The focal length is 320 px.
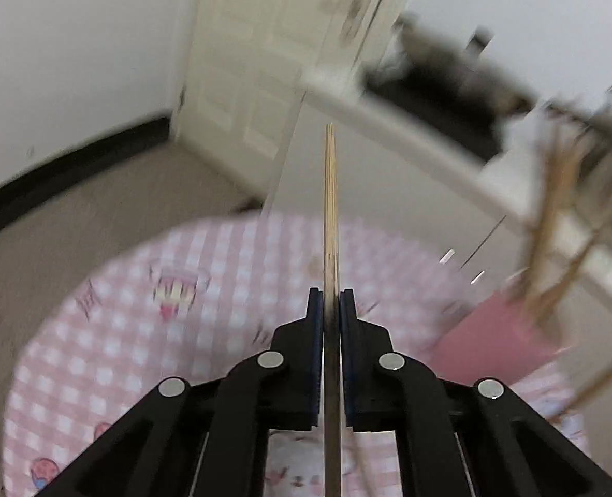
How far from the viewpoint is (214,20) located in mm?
1052

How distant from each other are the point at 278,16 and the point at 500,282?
1069 mm

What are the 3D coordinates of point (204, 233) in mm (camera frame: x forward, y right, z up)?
(306, -101, 14)

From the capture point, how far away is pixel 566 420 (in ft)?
0.795

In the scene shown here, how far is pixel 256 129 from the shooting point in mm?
1251

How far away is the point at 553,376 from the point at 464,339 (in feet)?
0.666

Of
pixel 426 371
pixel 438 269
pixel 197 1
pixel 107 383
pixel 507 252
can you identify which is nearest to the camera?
pixel 426 371

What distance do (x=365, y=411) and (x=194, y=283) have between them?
230mm

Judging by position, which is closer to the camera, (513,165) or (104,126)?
(513,165)

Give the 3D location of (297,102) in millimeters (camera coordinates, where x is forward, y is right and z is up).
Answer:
(505, -18, 247)

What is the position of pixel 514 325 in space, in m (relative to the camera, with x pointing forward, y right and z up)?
(0.183, 0.142, -0.057)

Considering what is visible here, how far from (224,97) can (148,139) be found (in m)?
0.512

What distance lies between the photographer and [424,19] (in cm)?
67.8

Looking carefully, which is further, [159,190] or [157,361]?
[159,190]

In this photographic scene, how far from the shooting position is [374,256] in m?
0.346

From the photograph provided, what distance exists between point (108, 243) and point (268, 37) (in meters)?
0.959

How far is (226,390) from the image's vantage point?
0.068 m

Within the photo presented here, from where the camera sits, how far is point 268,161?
130.7cm

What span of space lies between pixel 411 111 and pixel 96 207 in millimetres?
1230

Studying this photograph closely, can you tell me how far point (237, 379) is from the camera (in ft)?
0.239

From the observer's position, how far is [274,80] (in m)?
1.072

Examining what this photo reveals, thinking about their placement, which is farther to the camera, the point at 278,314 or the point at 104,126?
the point at 104,126

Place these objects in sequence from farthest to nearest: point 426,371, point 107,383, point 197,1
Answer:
point 197,1, point 107,383, point 426,371
